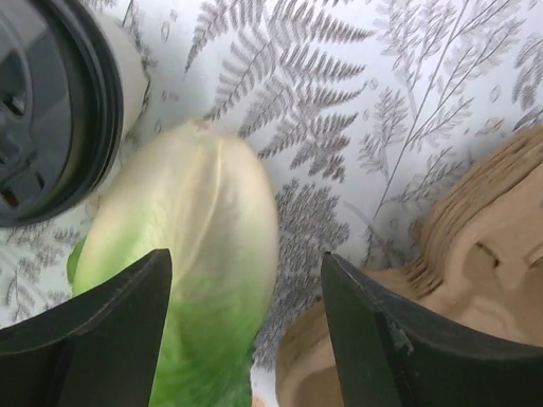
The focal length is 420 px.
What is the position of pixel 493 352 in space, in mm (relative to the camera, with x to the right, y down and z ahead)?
(34, 23, 65)

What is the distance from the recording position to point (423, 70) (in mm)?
231

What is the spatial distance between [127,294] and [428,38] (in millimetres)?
205

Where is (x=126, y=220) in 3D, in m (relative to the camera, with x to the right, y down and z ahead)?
(-0.063, 0.007, 0.178)

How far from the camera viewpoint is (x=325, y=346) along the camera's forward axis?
0.205m

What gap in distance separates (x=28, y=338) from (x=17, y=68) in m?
0.082

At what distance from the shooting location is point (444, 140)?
24.5 cm

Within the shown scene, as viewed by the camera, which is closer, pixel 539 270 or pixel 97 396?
pixel 97 396

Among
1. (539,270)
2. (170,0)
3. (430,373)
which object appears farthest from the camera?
(539,270)

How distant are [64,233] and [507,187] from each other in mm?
248

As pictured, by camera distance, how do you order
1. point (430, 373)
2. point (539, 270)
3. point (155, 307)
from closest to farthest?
1. point (430, 373)
2. point (155, 307)
3. point (539, 270)

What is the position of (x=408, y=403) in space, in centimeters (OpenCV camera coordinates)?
(2.3, 3.4, 7.1)

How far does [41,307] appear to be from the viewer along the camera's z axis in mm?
278

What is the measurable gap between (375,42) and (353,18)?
0.057 feet

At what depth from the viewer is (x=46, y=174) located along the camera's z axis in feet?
0.405

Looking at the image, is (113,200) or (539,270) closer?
(113,200)

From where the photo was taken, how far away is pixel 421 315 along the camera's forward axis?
3.56 inches

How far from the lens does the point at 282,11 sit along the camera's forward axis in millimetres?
219

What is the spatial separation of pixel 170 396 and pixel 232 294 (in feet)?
0.175

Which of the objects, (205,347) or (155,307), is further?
(205,347)

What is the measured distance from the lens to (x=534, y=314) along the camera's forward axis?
226 mm

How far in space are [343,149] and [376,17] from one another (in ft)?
0.235

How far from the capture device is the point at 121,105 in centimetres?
13.3
